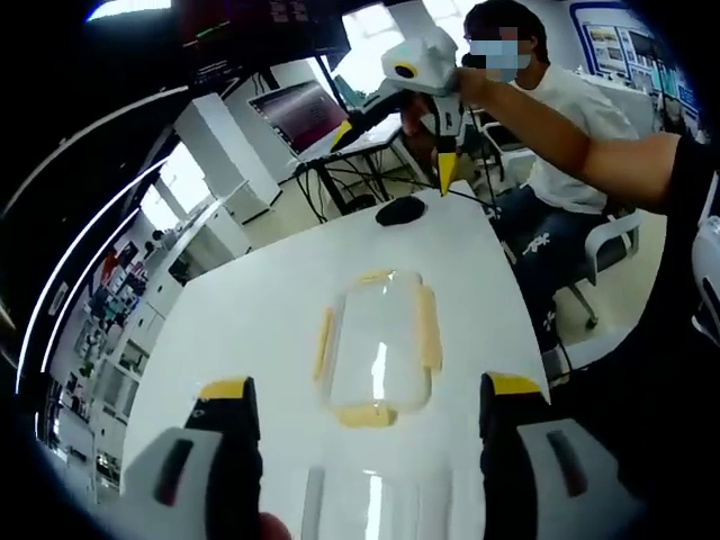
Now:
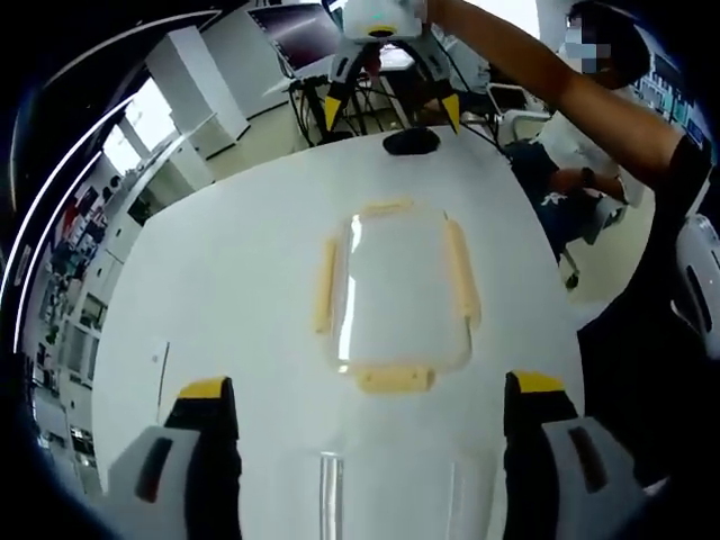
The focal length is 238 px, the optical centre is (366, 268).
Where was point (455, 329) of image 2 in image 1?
[416, 376]
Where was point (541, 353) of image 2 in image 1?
hidden
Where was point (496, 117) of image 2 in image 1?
[501, 157]
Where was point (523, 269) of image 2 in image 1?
[488, 318]
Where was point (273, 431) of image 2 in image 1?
[276, 452]
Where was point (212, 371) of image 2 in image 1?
hidden
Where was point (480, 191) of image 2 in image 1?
[455, 250]
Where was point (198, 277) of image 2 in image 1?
[230, 335]
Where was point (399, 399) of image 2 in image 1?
[368, 432]
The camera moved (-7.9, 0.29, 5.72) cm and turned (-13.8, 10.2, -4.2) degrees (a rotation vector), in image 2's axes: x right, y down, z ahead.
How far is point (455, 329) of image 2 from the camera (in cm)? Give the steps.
Same point in image 1: (416, 376)
Lens distortion: too large to triangulate
Depth by eye ≈ 20.7 cm
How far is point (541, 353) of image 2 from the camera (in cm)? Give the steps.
Same point in image 1: hidden, so can't triangulate
Depth by eye ≈ 17.0 cm
